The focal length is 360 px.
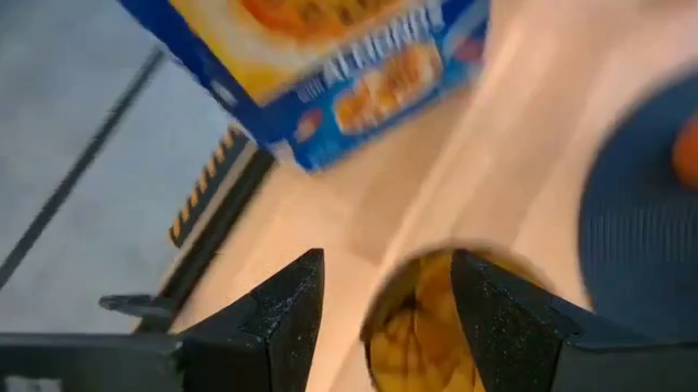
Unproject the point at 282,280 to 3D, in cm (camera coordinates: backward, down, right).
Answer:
(-8.2, 1.9, -1.5)

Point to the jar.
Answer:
[422,327]

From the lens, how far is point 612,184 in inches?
12.06

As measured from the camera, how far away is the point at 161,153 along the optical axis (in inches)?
56.23

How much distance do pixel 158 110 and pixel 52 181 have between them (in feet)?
1.796

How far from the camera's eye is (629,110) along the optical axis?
32.2cm

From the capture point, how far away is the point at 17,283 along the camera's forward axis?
1.416 m

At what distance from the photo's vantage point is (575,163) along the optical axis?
32.0cm

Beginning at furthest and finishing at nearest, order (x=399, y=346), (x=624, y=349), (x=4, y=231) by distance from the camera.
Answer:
1. (x=4, y=231)
2. (x=399, y=346)
3. (x=624, y=349)

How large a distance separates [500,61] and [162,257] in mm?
1299

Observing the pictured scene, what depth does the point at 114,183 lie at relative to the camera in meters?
1.437

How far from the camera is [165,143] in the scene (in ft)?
4.716

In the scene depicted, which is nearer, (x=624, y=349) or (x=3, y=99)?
(x=624, y=349)

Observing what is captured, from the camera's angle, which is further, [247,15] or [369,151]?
[369,151]

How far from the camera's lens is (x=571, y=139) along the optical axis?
32.6cm

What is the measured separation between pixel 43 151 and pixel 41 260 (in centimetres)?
49.4

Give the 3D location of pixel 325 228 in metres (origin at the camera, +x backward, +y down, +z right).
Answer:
(-0.348, 0.032, -0.022)

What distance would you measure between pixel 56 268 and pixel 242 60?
1.635m
